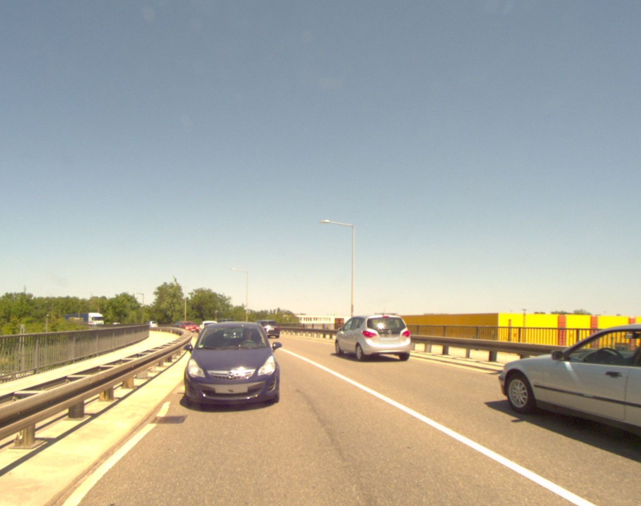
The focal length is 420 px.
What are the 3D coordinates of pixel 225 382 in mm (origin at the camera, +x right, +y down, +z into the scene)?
(-1540, 2091, 6495)

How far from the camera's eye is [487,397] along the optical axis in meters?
8.35

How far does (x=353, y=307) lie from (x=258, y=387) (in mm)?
26082

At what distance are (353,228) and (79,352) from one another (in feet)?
78.2

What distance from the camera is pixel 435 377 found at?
36.2ft

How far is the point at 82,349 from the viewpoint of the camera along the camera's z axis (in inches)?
485

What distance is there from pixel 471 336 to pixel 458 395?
10634 millimetres

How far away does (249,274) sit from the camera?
6043cm

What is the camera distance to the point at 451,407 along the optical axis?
24.5 ft

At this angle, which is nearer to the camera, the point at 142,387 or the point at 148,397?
the point at 148,397

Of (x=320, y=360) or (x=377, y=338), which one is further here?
(x=320, y=360)

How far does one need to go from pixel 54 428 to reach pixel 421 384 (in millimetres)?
7909

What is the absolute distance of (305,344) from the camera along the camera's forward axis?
983 inches

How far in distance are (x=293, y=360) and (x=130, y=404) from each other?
8.99 meters

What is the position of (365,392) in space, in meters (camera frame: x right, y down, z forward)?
(0.96, 2.99, 8.90)

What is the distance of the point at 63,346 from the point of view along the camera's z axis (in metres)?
10.9

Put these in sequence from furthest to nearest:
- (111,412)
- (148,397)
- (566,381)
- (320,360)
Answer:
(320,360) → (148,397) → (111,412) → (566,381)

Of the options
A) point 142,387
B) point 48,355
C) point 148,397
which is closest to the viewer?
point 148,397

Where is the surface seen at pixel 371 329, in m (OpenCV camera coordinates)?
(1.56, 2.43, 13.50)

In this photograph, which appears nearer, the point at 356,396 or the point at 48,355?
the point at 356,396

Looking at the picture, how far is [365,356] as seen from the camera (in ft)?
44.7

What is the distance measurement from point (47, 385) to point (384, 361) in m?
10.7

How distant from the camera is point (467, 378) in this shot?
10871 millimetres
